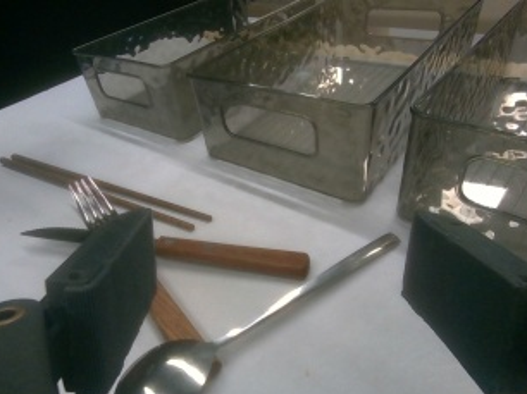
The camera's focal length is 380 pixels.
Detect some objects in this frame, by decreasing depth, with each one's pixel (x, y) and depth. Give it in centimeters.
1. wooden chopstick: [26, 160]; 36.7 cm
2. wooden chopstick: [45, 174]; 34.8 cm
3. clear plastic bin: [135, 74]; 34.5 cm
4. fork with wooden handle: [93, 207]; 30.6 cm
5. clear plastic bin: [321, 100]; 22.7 cm
6. knife with wooden handle: [286, 264]; 21.8 cm

